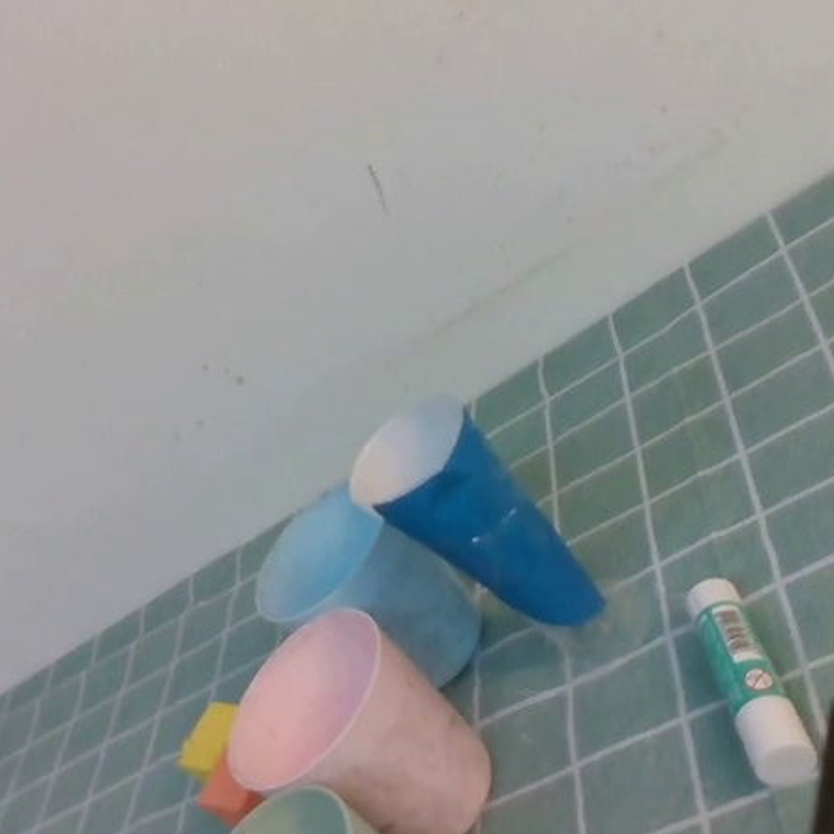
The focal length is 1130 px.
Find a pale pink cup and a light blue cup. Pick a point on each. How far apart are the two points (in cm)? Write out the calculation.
Pale pink cup: at (405, 756), depth ≈ 42.5 cm
Light blue cup: at (338, 557), depth ≈ 51.6 cm
Gap across the image ≈ 7.5 cm
Depth gap = 51.6 - 42.5 = 9.1 cm
Straight-line distance = √(gap across the image² + depth gap²) = √(7.5² + 9.1²) = 11.8 cm
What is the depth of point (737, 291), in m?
0.568
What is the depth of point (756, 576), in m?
0.442
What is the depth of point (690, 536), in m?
0.480
